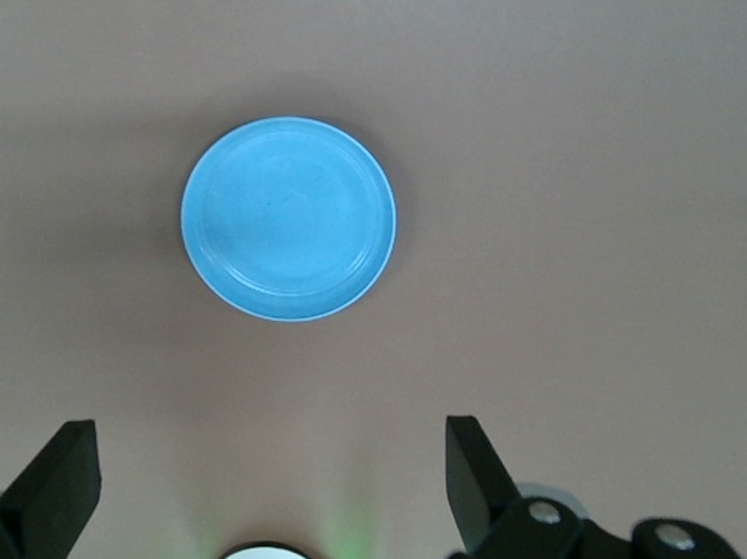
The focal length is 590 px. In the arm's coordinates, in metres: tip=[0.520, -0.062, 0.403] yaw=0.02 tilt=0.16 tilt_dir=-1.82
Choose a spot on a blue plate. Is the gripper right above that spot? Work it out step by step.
Blue plate: at (289, 220)
Where the gripper would land: (313, 161)
Error right in the picture ≈ -0.023 m
Error up in the picture ≈ -0.057 m
Picture right, in the arm's axes = (cos(yaw), sin(yaw)) = (cos(0.02), sin(0.02)) = (1.000, 0.020)
Picture up, in the arm's axes = (-sin(yaw), cos(yaw)) = (-0.020, 1.000)
Move = error right × picture right + error up × picture up = -0.023 × (1.000, 0.020) + (-0.057) × (-0.020, 1.000) = (-0.022, -0.057) m
New position = tip + move = (0.520, -0.062) + (-0.022, -0.057) = (0.498, -0.119) m
Length of the move = √((-0.022)² + (-0.057)²) = 0.061 m
Lined up (within 0.02 m)? 0.061 ≥ 0.02, so no
